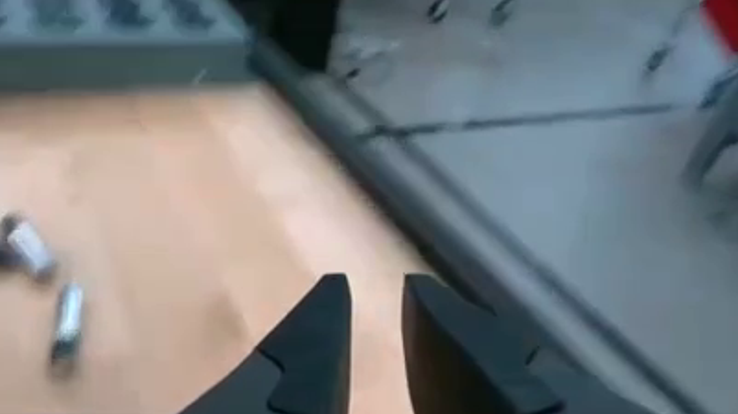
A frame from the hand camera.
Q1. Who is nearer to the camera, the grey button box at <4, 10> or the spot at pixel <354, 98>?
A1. the grey button box at <4, 10>

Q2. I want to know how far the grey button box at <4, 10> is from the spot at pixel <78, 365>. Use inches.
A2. 12 in

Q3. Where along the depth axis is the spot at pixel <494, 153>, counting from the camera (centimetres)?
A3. 235 cm

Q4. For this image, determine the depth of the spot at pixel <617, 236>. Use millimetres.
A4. 2047 mm

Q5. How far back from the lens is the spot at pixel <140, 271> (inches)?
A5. 11 in

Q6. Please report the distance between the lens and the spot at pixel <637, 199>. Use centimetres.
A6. 230 cm

